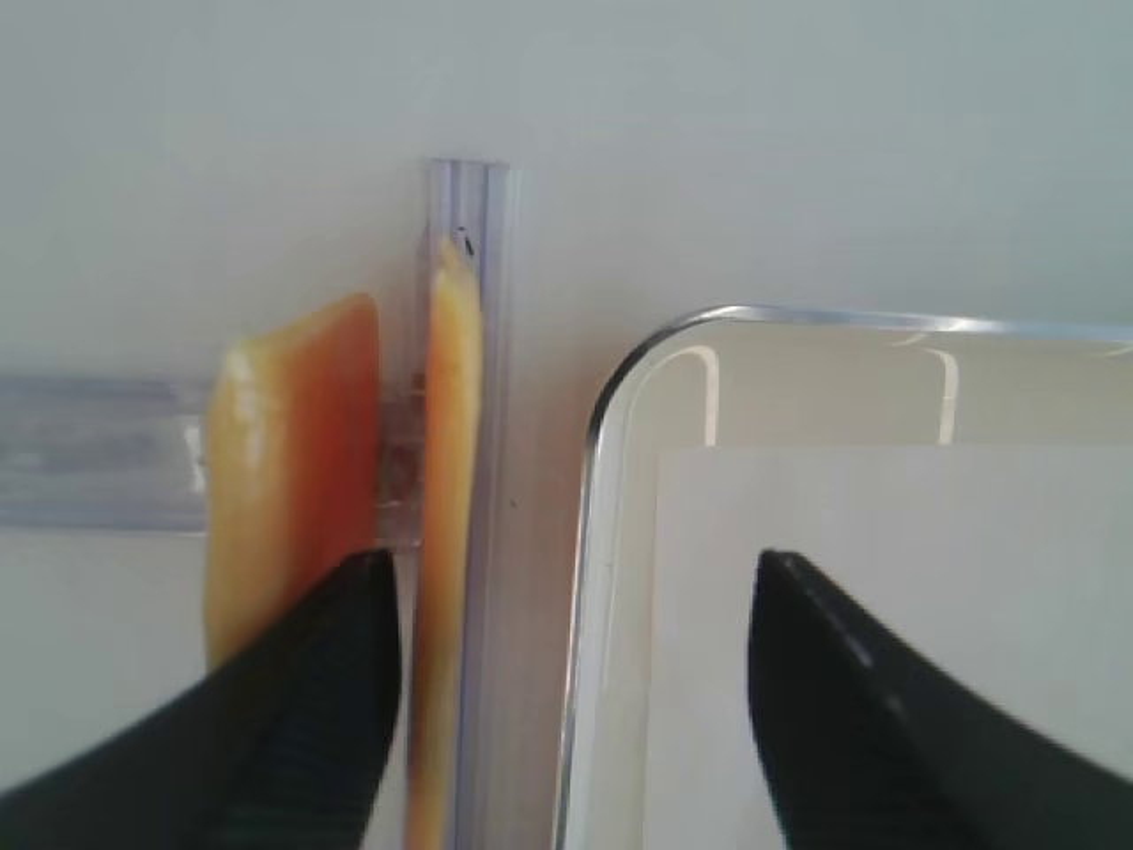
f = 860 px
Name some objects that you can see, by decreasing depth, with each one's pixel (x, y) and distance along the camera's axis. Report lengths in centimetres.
1. white metal tray: [737, 376]; 19.9 cm
2. clear plastic strip: [119, 455]; 19.4 cm
3. clear plastic strip: [471, 200]; 18.2 cm
4. orange wedge: [292, 431]; 10.0 cm

